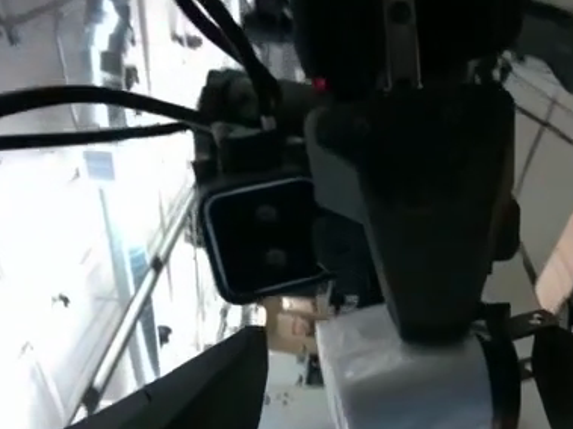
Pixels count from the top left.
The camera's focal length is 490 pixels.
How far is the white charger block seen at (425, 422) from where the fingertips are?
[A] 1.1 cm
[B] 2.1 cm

[B] 2.1 cm

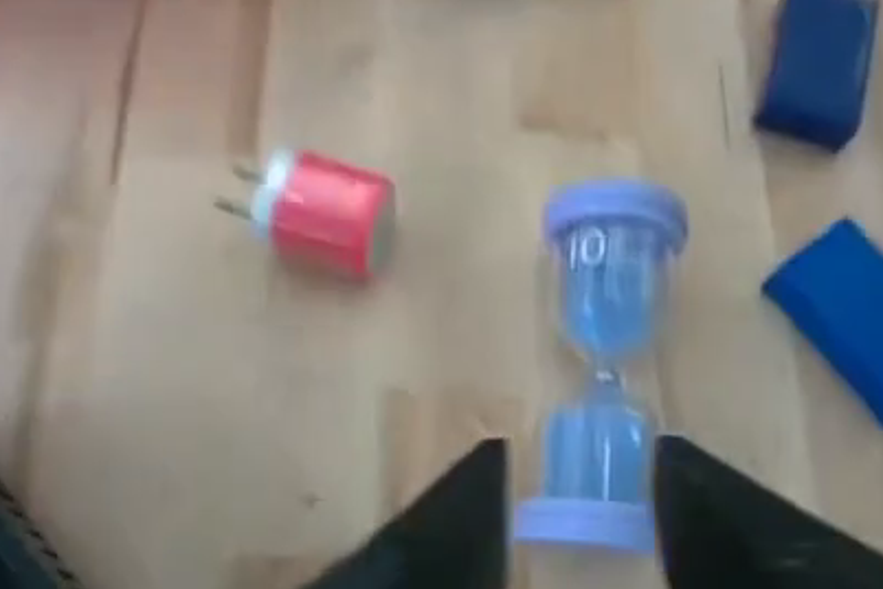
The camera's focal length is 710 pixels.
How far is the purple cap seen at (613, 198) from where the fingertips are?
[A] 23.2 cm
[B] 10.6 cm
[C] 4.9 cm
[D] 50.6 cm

[B] 10.6 cm

